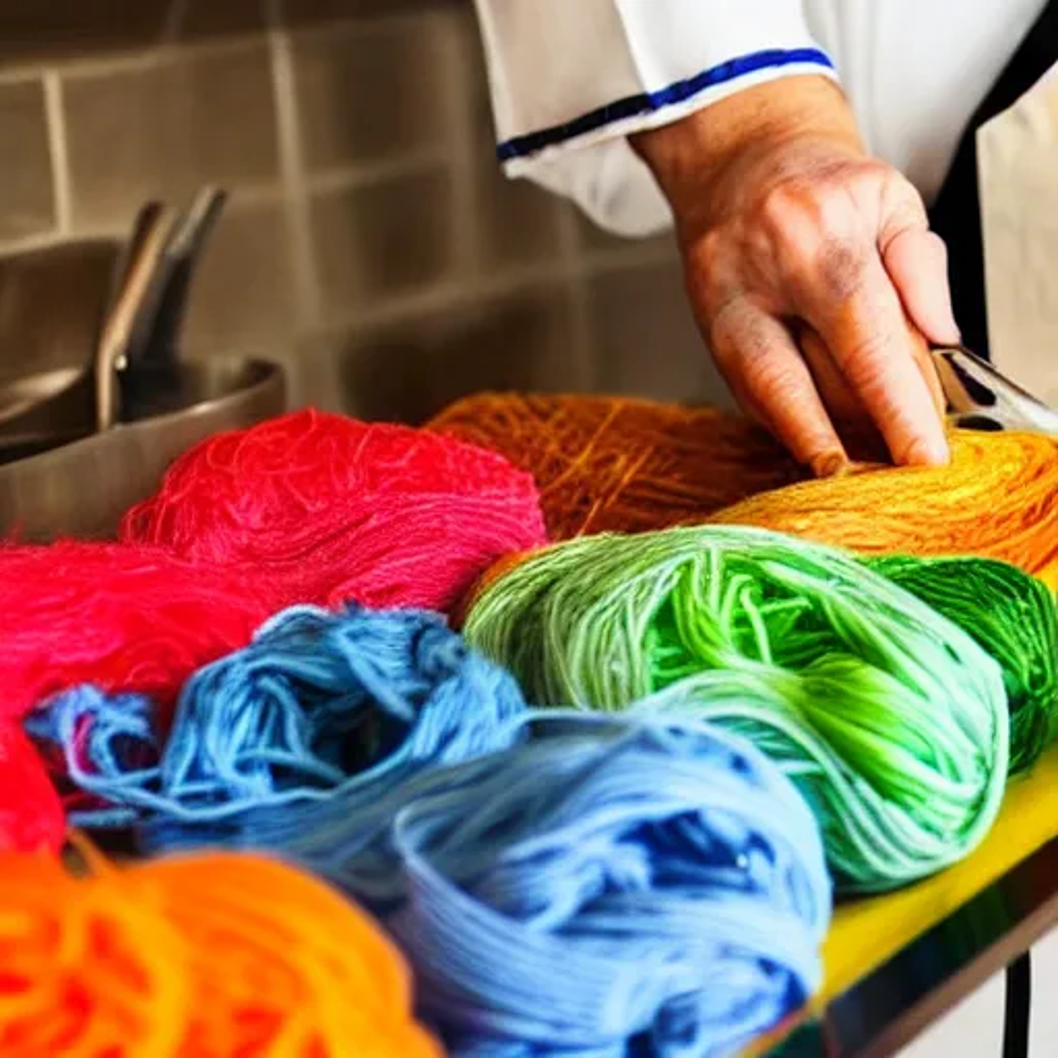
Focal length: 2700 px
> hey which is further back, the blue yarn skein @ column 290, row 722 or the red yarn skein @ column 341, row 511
The red yarn skein is the more distant one.
